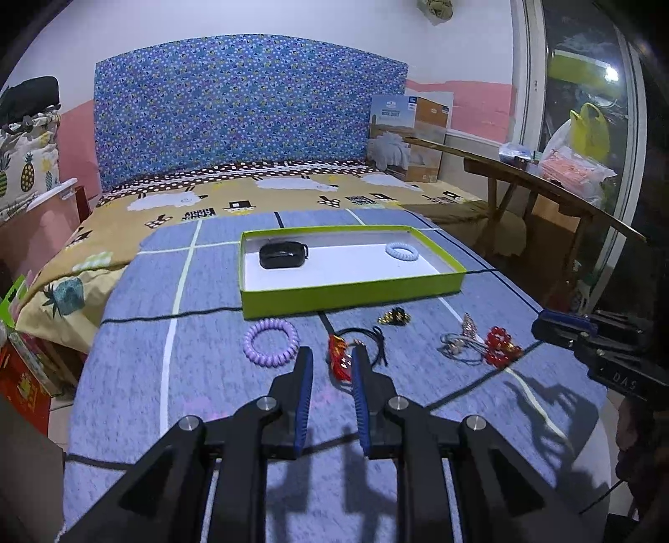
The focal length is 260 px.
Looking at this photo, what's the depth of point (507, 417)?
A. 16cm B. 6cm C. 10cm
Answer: A
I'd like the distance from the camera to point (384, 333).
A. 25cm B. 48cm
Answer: A
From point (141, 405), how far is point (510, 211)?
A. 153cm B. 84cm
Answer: A
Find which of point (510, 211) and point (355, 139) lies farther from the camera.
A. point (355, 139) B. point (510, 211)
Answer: A
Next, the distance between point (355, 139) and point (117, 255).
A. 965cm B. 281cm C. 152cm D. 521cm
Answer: C
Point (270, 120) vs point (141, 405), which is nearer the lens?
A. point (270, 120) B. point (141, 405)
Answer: B
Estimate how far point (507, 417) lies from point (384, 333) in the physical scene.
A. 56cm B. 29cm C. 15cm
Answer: C
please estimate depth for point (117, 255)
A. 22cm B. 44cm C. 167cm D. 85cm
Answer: B
